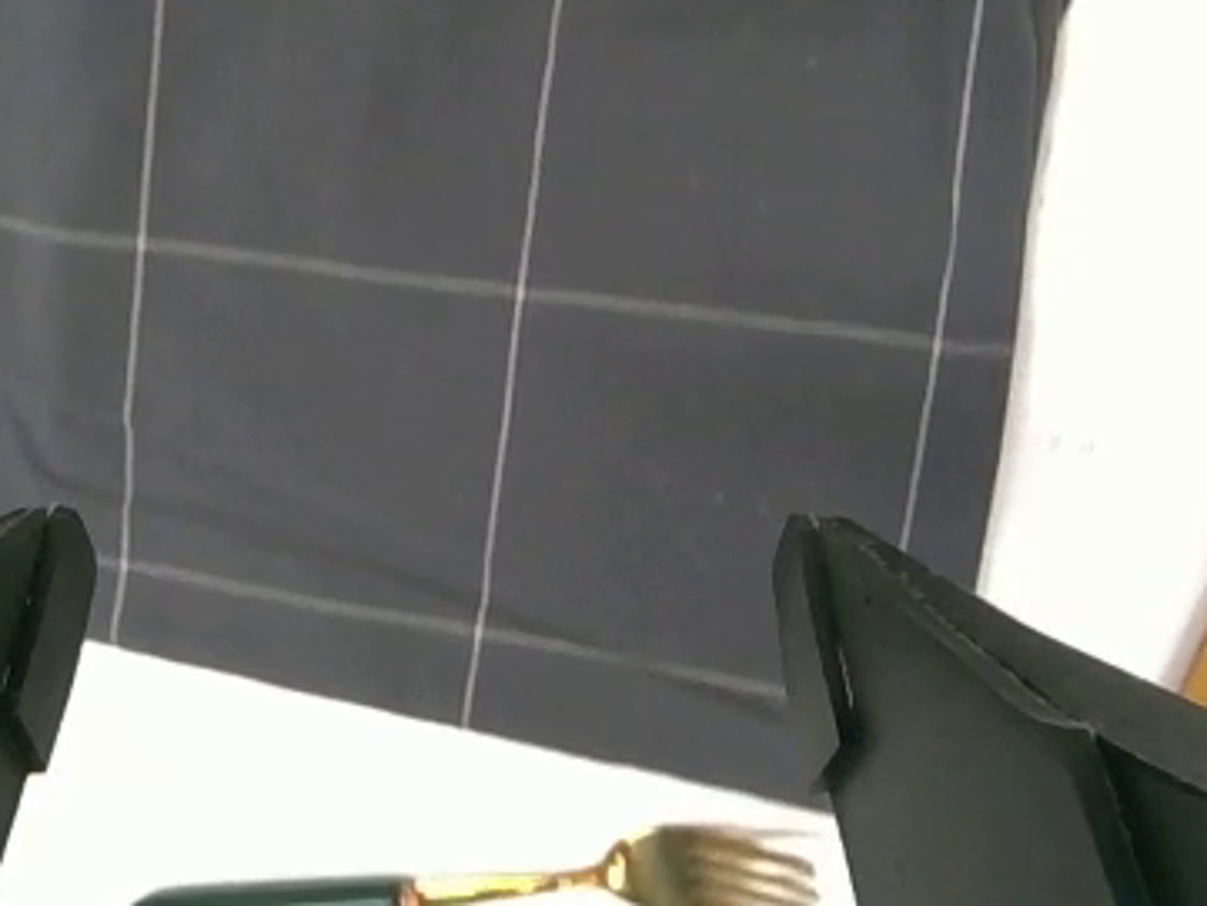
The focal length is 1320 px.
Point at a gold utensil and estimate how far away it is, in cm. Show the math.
Location: (720, 870)
Endpoints: (158, 890), (813, 879)
Apparent size = √((813 − 158)² + (890 − 879)²) = 655 px
Physical size ≈ 17.7 cm
Depth = focal length × physical size ÷ apparent size = 1320 × 17.7 ÷ 655 = 35.7 cm
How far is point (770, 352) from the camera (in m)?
0.300
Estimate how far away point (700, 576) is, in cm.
31.2
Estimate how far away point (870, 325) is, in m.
0.293
